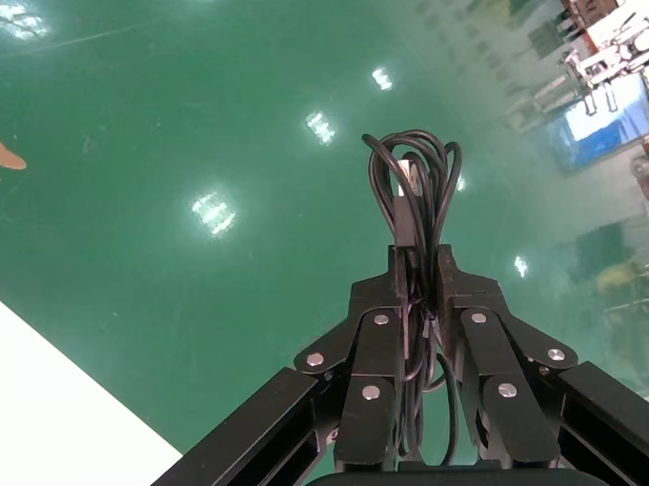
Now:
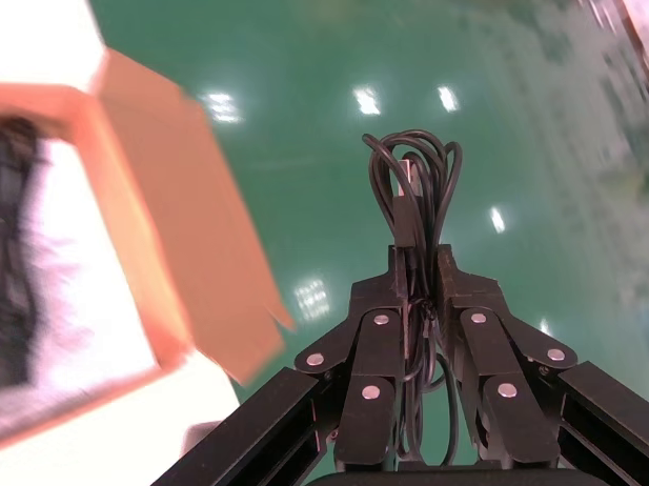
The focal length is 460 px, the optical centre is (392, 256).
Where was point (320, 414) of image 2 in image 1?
on the gripper
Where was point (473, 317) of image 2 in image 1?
on the gripper
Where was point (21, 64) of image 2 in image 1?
out of view
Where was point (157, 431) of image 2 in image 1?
out of view
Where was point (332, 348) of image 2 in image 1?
on the gripper
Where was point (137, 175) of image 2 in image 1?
out of view
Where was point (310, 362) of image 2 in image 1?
on the gripper
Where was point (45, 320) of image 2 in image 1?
out of view
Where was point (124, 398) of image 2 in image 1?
out of view
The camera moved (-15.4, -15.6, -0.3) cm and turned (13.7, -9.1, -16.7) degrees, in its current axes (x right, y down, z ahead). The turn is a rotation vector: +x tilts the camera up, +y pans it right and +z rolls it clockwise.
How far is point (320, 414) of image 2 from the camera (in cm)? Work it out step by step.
Match in image 1: it moves with the camera, so can't triangulate
Depth by eye: about 9.6 cm
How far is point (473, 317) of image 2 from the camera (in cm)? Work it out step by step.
Match in image 1: it moves with the camera, so can't triangulate
Depth by eye: about 11.4 cm
